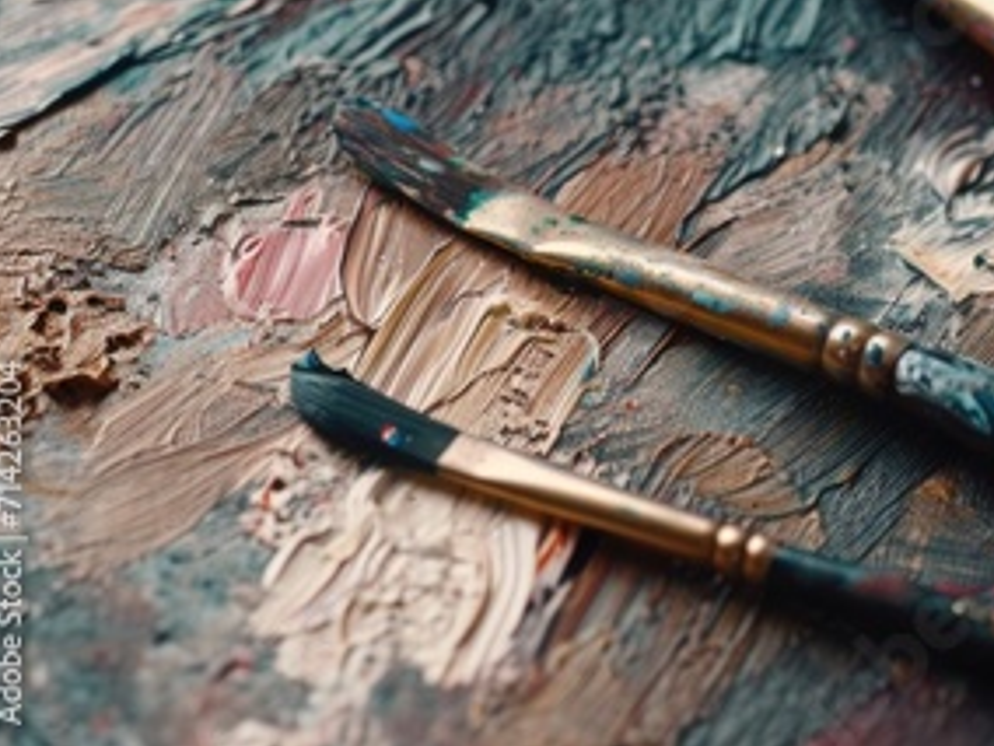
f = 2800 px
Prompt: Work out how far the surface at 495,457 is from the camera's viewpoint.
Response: Its depth is about 0.211 meters.

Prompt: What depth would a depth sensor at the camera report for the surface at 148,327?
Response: Somewhere near 0.222 meters.

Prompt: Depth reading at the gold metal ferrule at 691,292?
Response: Approximately 0.222 meters.

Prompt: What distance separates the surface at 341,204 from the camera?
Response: It's 0.231 meters away.

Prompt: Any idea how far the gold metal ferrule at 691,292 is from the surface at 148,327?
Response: It comes to 0.043 meters.

